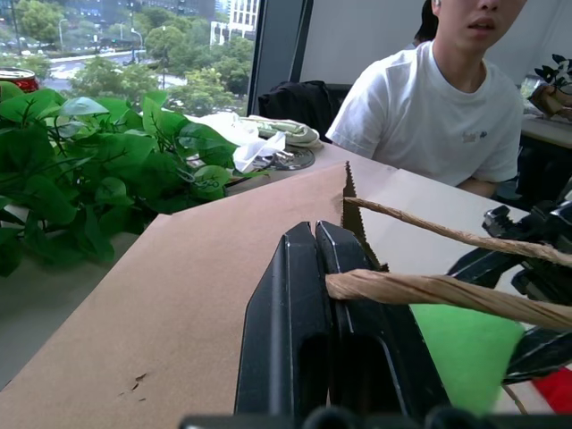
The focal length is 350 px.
Q1. What's the camera's distance to the white shirt located at x=438, y=107? Answer in cm. Return JSON.
A1. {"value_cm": 82.1}

Q2. What's the depth to pixel x=218, y=266? Answer in cm. Return JSON.
A2. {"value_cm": 15.9}

Q3. How far is pixel x=112, y=413 from where the picture was taken? Answer in cm. Return JSON.
A3. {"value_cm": 11.8}

Q4. Can you measure the white shirt located at x=438, y=107 to pixel x=218, y=266? Answer in cm. Return JSON.
A4. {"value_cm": 81.9}

